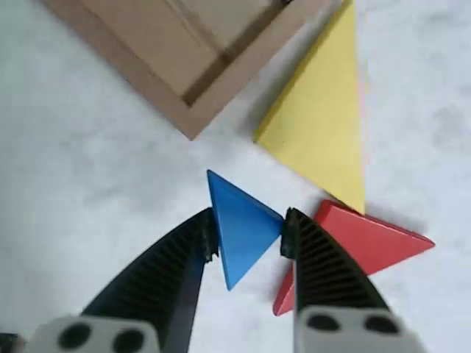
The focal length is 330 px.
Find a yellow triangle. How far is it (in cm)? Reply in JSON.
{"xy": [310, 129], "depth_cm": 14.6}
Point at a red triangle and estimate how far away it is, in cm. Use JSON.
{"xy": [378, 244], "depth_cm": 16.8}
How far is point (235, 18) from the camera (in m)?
0.132
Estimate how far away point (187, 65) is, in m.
0.134
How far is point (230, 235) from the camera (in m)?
0.116
